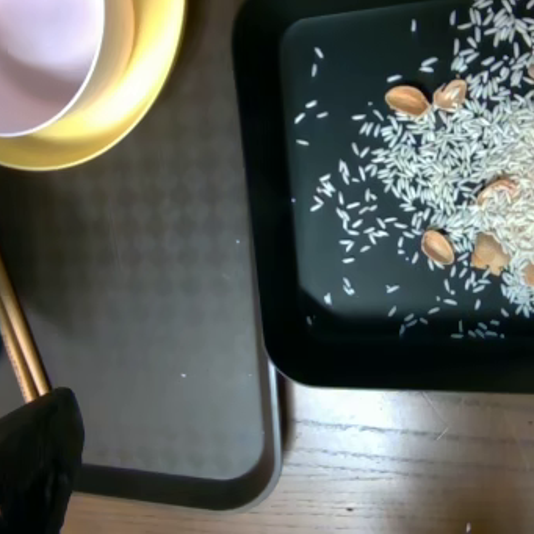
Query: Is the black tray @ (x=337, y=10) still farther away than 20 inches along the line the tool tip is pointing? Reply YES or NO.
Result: NO
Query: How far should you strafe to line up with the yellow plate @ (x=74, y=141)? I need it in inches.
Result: left 5.0 inches
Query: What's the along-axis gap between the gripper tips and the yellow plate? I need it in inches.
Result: ~8.0 inches
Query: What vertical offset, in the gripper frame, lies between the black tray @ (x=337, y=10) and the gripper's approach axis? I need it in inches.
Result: up 2.9 inches
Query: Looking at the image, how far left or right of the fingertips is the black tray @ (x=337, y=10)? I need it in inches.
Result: right 0.6 inches
